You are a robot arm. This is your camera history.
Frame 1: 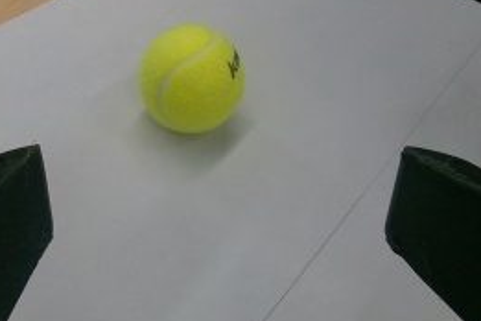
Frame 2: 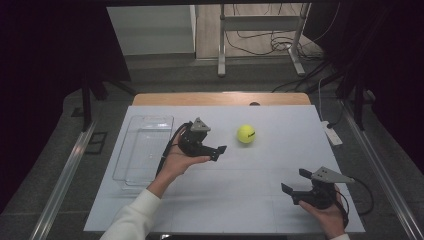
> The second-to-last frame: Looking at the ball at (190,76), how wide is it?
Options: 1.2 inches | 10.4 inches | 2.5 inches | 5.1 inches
2.5 inches
